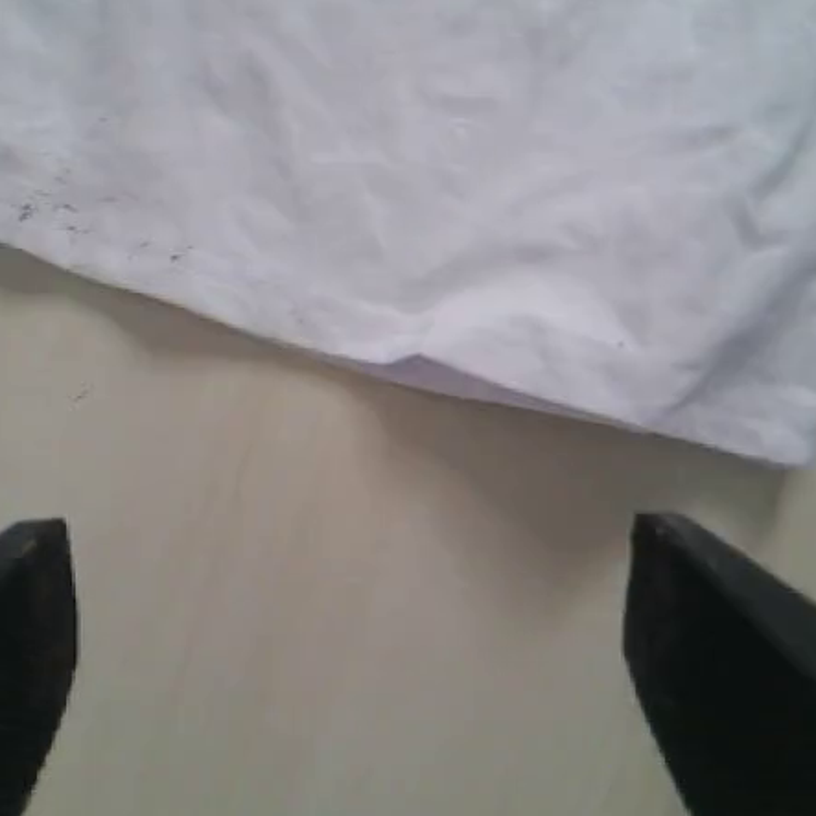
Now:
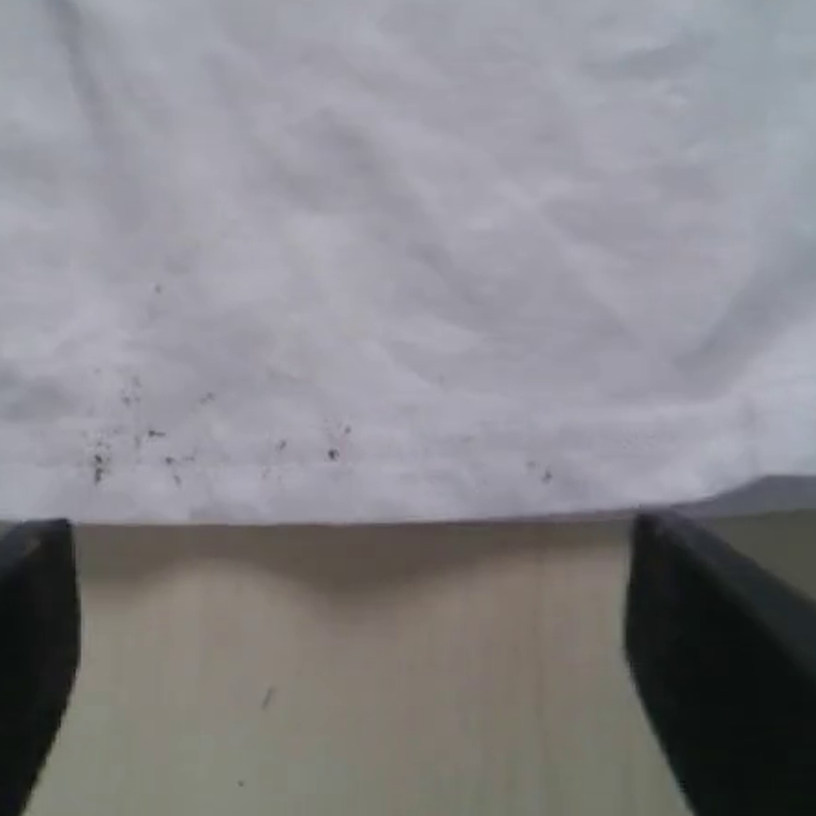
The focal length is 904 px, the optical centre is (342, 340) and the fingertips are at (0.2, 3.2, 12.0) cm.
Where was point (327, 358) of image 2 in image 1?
[193, 203]
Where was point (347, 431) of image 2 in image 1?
[188, 248]
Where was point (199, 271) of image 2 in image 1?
[133, 119]
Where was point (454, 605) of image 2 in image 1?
[220, 382]
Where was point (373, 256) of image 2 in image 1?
[245, 153]
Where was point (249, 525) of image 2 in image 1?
[108, 285]
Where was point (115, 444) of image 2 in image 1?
[40, 202]
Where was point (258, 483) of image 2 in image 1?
[123, 261]
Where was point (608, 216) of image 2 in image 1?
[396, 184]
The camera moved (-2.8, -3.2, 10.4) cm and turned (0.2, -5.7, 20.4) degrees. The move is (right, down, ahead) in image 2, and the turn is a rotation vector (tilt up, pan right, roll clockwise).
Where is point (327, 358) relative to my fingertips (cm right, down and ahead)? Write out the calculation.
In image 1: (193, 203)
Lens distortion: small
With the camera's turn undone = (193, 203) rotated by (-0.2, 5.7, -20.4) degrees = (245, 252)
Shift in y = 252 − 358 = -106 px
Pixels from centre = 252 − 340 = -88 px
Depth = (focal length × move down − pixels from centre × move ahead) ÷ shift = (904 × (-3.2) − (-88) × 10.4) ÷ (-106) = (-2892.8 − (-915.2)) ÷ (-106) = -1977.6 ÷ (-106) = 18.7 cm
Right of the camera = (x − centre x) × depth ÷ focal length = (327 − 342) × 18.7 ÷ 904 = -0.3 cm
Down from the camera = (y − centre y) × depth ÷ focal length = (358 − 340) × 18.7 ÷ 904 = 0.4 cm
Offset = (right, down, depth) − fingertips = (-0.3, 0.4, 18.7) − (0.2, 3.2, 12.0) = (-0.5, -2.8, 6.7) cm
Is that point where the fingertips would close? no
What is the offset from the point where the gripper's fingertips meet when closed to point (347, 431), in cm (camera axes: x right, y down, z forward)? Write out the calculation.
In image 1: (188, 248)
Lens distortion: small
With the camera's turn undone = (188, 248) rotated by (-0.2, 5.7, -20.4) degrees = (256, 295)
Shift in y = 295 − 431 = -136 px
Pixels from centre = 295 − 340 = -45 px
Depth = (focal length × move down − pixels from centre × move ahead) ÷ shift = (904 × (-3.2) − (-45) × 10.4) ÷ (-136) = (-2892.8 − (-468)) ÷ (-136) = -2424.8 ÷ (-136) = 17.8 cm
Right of the camera = (x − centre x) × depth ÷ focal length = (347 − 342) × 17.8 ÷ 904 = 0.1 cm
Down from the camera = (y − centre y) × depth ÷ focal length = (431 − 340) × 17.8 ÷ 904 = 1.8 cm
Offset = (right, down, depth) − fingertips = (0.1, 1.8, 17.8) − (0.2, 3.2, 12.0) = (-0.1, -1.4, 5.8) cm
Is that point where the fingertips would close? no
